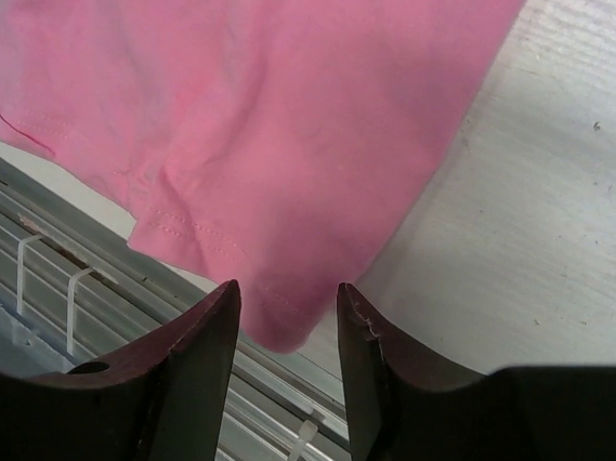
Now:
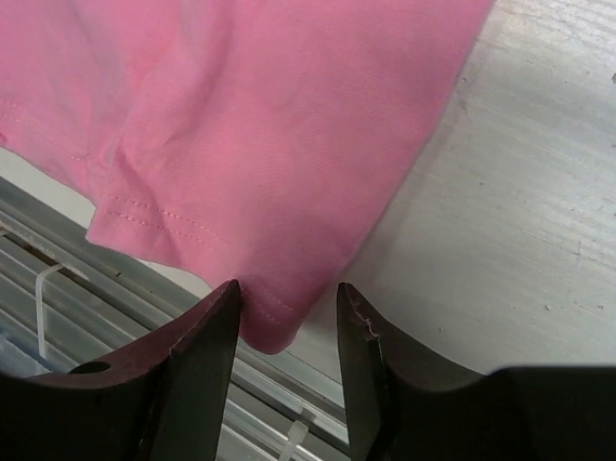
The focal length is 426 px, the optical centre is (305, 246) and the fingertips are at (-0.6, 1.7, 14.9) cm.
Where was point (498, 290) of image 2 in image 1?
[495, 304]
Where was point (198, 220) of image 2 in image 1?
[227, 234]
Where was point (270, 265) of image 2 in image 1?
[287, 275]
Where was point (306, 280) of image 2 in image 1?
[320, 288]
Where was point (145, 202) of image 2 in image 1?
[181, 216]
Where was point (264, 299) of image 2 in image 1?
[279, 304]
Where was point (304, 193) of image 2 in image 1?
[325, 213]
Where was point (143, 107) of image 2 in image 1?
[185, 133]
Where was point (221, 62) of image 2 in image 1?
[255, 97]
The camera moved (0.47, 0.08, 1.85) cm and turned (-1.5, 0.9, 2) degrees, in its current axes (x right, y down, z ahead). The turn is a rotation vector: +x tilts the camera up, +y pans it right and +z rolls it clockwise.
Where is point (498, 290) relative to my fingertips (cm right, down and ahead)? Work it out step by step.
In image 1: (495, 304)
Lens distortion: small
Corrected for the turn = (495, 304) rotated by (1.5, -0.9, -2) degrees = (488, 286)
Disparity in x = 488 − 498 = -10 px
Pixels from centre = 488 − 305 = 183 px
Depth = (focal length × move right − pixels from centre × move ahead) / disparity = (426 × 0.47 − 183 × 1.85) / (-10) = (200.22 − 338.55) / (-10) = -138.33 / (-10) = 13.8 cm
Right of the camera = (x − centre x) × depth / focal length = (498 − 305) × 13.8 / 426 = 6.3 cm
Down from the camera = (y − centre y) × depth / focal length = (290 − 246) × 13.8 / 426 = 1.4 cm
From the fingertips = (right, down, depth) − fingertips = (6.3, 1.4, 13.8) − (-0.6, 1.7, 14.9) = (6.9, -0.3, -1.1) cm
Is that point where the fingertips would close? no
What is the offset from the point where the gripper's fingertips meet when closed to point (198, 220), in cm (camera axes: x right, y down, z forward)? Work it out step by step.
In image 1: (227, 234)
Lens distortion: small
Corrected for the turn = (227, 234) rotated by (1.5, -0.9, -2) degrees = (219, 226)
Disparity in x = 219 − 198 = 21 px
Pixels from centre = 219 − 305 = -86 px
Depth = (focal length × move right − pixels from centre × move ahead) / disparity = (426 × 0.47 − (-86) × 1.85) / 21 = (200.22 − (-159.1)) / 21 = 359.32 / 21 = 17.1 cm
Right of the camera = (x − centre x) × depth / focal length = (198 − 305) × 17.1 / 426 = -4.3 cm
Down from the camera = (y − centre y) × depth / focal length = (220 − 246) × 17.1 / 426 = -1.0 cm
From the fingertips = (right, down, depth) − fingertips = (-4.3, -1.0, 17.1) − (-0.6, 1.7, 14.9) = (-3.7, -2.7, 2.2) cm
Is that point where the fingertips would close? no
